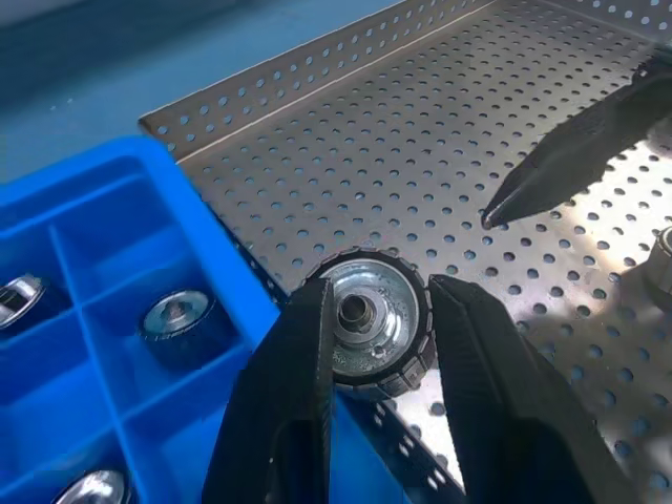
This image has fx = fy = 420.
Seen from the camera, the point at (12, 376) lies at a depth of 17.2 cm.
Looking through the camera, the point at (533, 126) is about 30.0 cm away.
Looking through the camera, the point at (610, 253) is about 22.9 cm away.
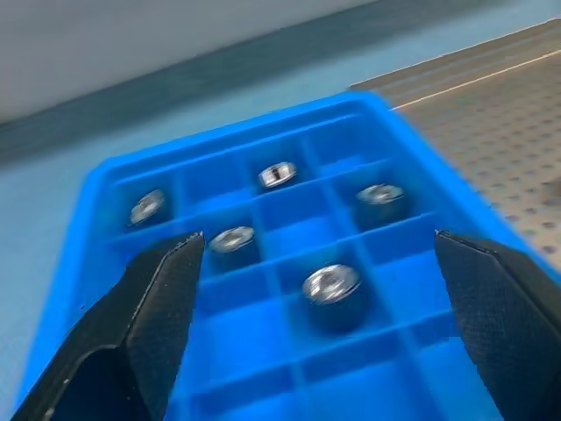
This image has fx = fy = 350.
Seen from the camera, the point at (213, 266) lies at a depth of 22.5 cm.
Looking through the camera, the point at (329, 401) is about 16.7 cm away.
Looking through the camera, the point at (48, 333) is about 16.1 cm away.
